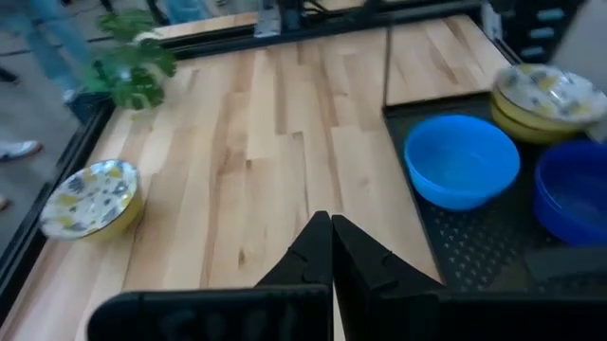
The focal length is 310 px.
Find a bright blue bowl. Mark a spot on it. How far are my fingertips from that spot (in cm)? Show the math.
Where the fingertips would meet: at (334, 227), depth ≈ 11.0 cm
Bright blue bowl: at (462, 161), depth ≈ 38.8 cm
Ahead = object depth - fingertip depth = 38.8 - 11.0 = 27.8 cm
Right of the fingertips ≈ 18.8 cm
Down from the fingertips ≈ -3.4 cm
Total distance = sqrt(ahead^2 + right^2 + down^2) = sqrt(27.8^2 + 18.8^2 + (-3.4)^2) = 33.7 cm
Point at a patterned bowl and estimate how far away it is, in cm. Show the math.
Location: (93, 206)
Edge pixels: (43, 209), (140, 194)
Size in pixels = sqrt((140 - 43)^2 + (209 - 194)^2) = 98 px
Actual size ≈ 12.4 cm
Distance = focal length * actual size / size in pixels = 310 * 12.4 / 98 = 39.2 cm
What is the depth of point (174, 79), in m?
0.623
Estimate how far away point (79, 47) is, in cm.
207.9
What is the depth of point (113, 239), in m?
0.402
